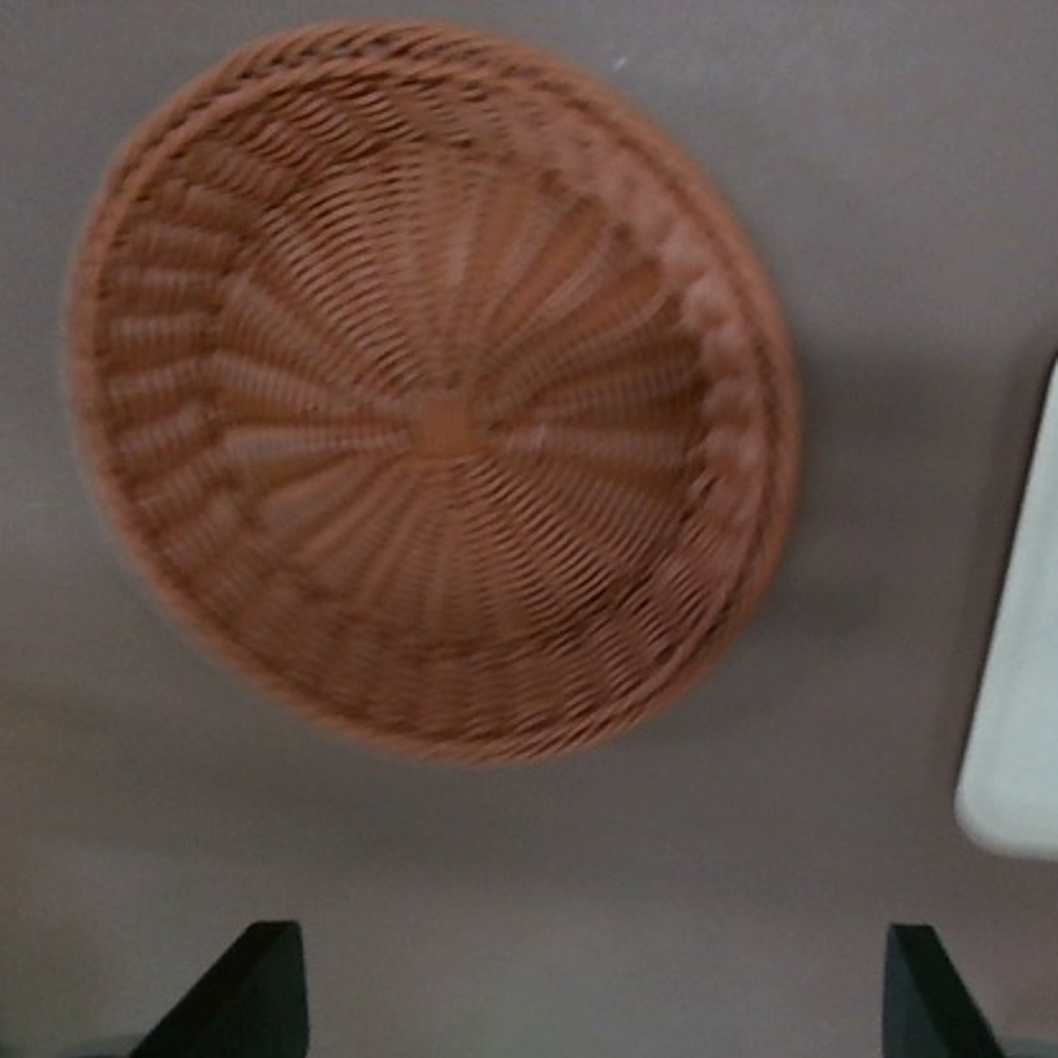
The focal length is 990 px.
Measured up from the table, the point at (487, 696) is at 0.032 m.
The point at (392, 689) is 0.034 m above the table.
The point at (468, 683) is 0.027 m above the table.
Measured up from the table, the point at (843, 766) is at 0.000 m.
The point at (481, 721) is 0.042 m above the table.
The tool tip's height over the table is 0.303 m.
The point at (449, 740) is 0.049 m above the table.
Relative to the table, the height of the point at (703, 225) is 0.054 m.
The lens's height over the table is 0.428 m.
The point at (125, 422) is 0.044 m above the table.
